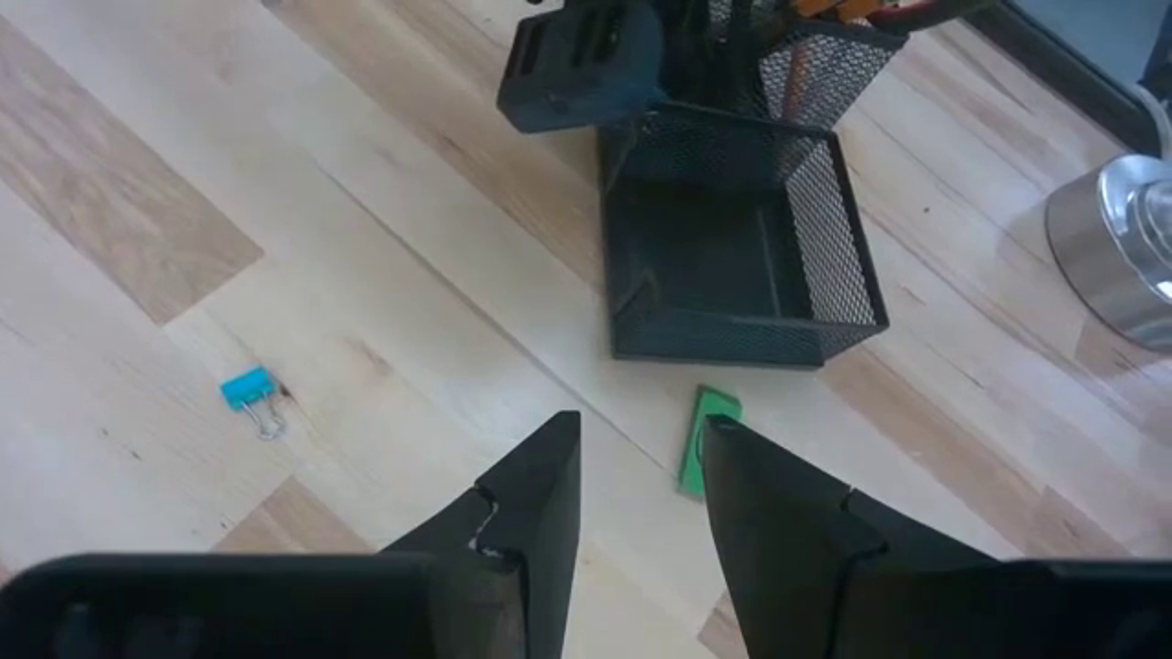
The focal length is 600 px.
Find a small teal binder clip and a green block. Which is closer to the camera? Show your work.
Small teal binder clip: at (246, 390), depth ≈ 21.4 cm
Green block: at (715, 401), depth ≈ 26.4 cm
Compare the depths: 21.4 < 26.4
Closer to the camera: small teal binder clip
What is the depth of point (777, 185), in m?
0.311
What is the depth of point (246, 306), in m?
0.229
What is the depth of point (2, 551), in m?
0.181
